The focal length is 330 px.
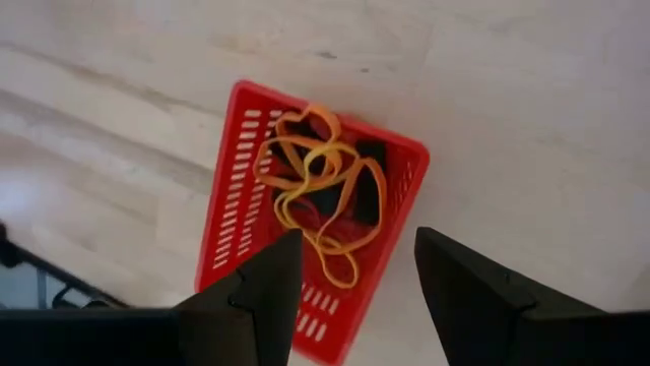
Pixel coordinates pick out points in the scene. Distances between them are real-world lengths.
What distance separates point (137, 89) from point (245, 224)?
0.156 meters

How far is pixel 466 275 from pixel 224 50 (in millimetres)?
234

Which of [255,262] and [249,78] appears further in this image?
[249,78]

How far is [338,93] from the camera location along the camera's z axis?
8.73 inches

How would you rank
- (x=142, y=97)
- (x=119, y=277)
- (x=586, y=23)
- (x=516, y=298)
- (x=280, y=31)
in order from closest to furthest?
(x=516, y=298) < (x=586, y=23) < (x=280, y=31) < (x=142, y=97) < (x=119, y=277)

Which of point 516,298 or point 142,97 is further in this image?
point 142,97

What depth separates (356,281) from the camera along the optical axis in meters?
0.227

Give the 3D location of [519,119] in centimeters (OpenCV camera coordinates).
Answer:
(11.2, -3.8, 18.9)

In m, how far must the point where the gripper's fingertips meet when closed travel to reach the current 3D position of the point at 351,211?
0.111

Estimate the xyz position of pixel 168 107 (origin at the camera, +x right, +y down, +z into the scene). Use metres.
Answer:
(-0.133, -0.065, 0.274)

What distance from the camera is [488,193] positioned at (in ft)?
0.673

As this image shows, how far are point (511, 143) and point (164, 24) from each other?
0.870 feet

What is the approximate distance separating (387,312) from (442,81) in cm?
17.1

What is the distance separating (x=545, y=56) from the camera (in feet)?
0.581

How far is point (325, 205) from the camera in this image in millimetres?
215

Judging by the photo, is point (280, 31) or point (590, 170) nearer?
point (590, 170)

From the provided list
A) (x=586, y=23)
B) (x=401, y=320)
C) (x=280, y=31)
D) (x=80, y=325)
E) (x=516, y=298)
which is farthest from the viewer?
(x=401, y=320)

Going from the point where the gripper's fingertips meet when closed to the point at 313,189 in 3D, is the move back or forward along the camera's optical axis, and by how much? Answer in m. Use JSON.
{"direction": "forward", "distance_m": 0.099}

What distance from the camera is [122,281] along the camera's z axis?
14.03 inches

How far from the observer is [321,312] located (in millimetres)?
236

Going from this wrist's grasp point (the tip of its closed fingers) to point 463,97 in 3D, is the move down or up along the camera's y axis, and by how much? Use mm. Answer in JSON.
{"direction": "up", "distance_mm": 71}

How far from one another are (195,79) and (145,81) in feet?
0.172

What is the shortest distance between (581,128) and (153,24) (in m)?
0.305

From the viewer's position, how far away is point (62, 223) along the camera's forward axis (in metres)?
0.367

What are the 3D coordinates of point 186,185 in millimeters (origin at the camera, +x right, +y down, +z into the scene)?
(-124, 1, 289)

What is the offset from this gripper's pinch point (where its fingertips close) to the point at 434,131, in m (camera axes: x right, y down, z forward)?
(0.058, -0.052, 0.098)

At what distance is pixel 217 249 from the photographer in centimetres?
22.9
